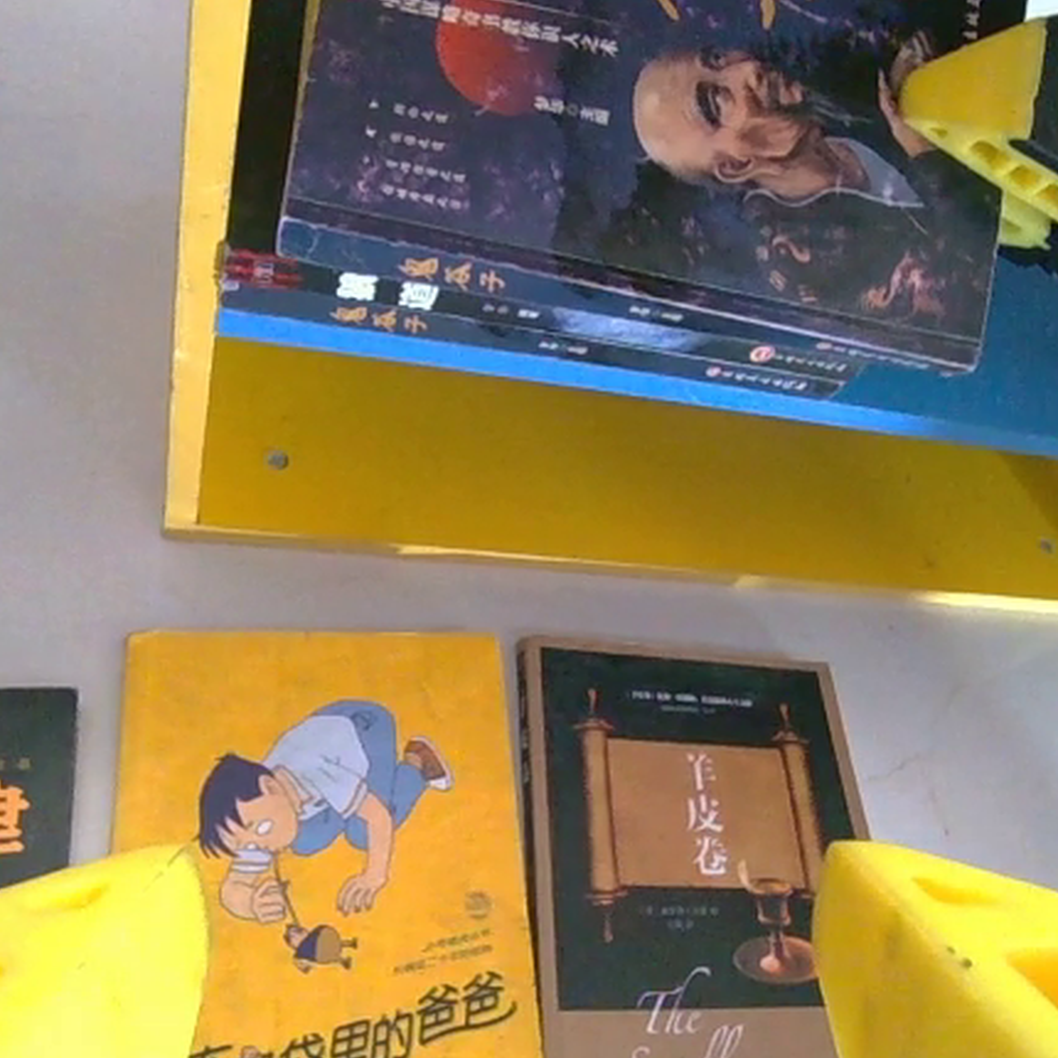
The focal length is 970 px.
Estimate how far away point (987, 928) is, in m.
0.072
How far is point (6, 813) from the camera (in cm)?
31.1
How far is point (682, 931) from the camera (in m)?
0.364
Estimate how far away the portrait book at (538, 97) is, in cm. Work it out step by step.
Physical size ≈ 18.5 cm
Endpoints: (306, 67), (933, 149)
Size in the image = √((933 − 306)² + (149 − 67)²) = 632 px
Depth = focal length × physical size / size in the image = 970 × 18.5 / 632 = 28.4 cm
